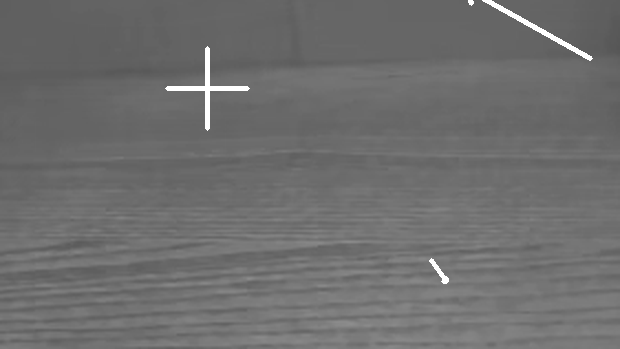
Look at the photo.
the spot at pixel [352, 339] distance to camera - 357 mm
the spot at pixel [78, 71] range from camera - 677 mm
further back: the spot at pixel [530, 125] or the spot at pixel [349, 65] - The spot at pixel [349, 65]
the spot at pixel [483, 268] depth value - 387 mm
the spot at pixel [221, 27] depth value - 630 mm
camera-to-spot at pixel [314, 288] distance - 390 mm
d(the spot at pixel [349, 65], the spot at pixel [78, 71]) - 260 mm
